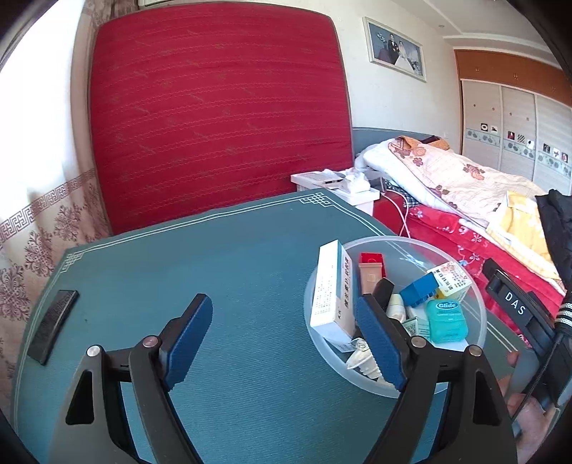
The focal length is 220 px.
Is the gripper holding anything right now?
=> No, its jaws are open and nothing is gripped between them.
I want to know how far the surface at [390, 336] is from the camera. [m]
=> About 0.072 metres.
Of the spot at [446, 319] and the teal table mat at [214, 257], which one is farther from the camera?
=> The teal table mat.
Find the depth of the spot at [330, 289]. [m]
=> About 0.196 metres.
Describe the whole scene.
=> A dark teal surface fills the foreground, with a clear round tub full of small boxes and other items on the right and a flat dark object on the left. Behind it are a tall red padded panel, a patterned curtain and a bed with rumpled bedding. A framed picture hangs on the white wall, and there are pale wardrobe doors at the far right.
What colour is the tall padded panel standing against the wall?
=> Dark red
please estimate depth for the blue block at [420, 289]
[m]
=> About 0.183 metres.
